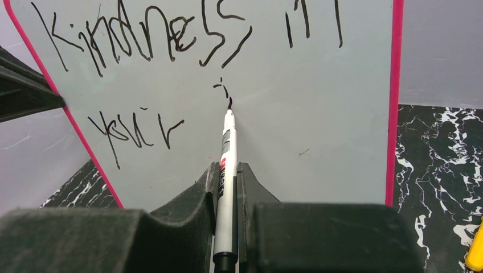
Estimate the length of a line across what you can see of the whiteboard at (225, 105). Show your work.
True size ≈ 28.8 cm
Edge pixels: (66, 105), (389, 105)
Apparent size = 389 − 66 = 323 px
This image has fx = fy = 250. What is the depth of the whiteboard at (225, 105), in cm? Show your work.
Distance = focal length × true size / apparent size = 250 × 28.8 / 323 = 22.3 cm
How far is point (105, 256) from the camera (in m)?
0.030
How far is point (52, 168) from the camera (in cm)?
69.2
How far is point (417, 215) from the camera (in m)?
0.378
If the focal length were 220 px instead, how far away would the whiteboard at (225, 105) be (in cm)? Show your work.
Distance = focal length × true size / apparent size = 220 × 28.8 / 323 = 19.6 cm
